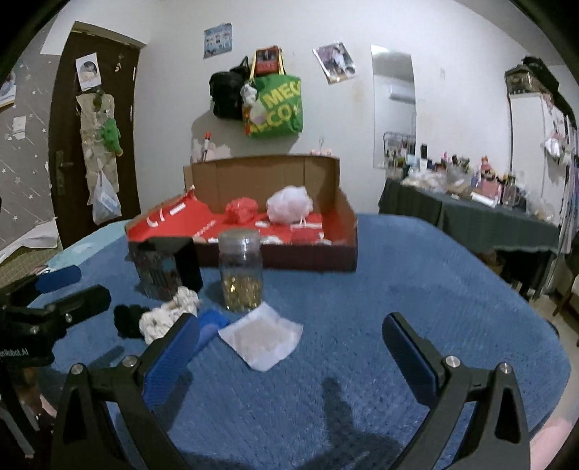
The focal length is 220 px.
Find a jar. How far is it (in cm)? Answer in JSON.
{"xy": [240, 248], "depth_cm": 19.2}
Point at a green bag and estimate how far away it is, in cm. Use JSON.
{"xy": [280, 116], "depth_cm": 103.6}
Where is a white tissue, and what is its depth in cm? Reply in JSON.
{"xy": [264, 338], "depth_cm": 17.1}
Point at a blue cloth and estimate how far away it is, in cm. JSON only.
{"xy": [338, 404], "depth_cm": 12.1}
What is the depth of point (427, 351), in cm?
6.8
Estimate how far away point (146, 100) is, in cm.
111.2
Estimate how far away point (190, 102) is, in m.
1.13
